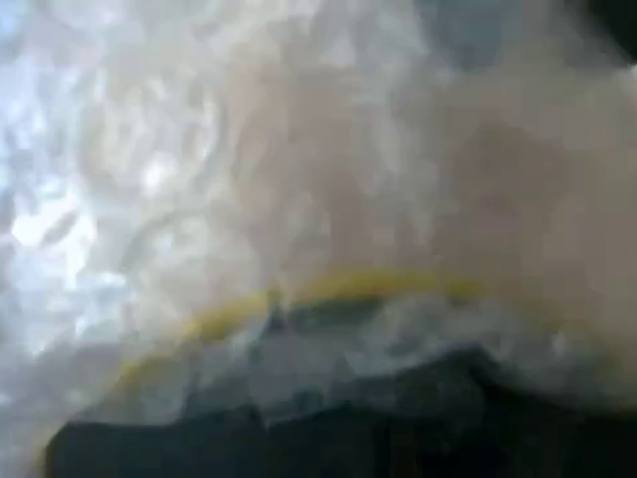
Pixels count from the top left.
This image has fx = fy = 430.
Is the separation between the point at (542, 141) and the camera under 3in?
no
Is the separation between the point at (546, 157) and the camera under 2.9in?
no
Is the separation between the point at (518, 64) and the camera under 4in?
no
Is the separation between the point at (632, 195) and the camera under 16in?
yes
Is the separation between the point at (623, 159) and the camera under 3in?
no
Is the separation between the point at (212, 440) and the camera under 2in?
yes
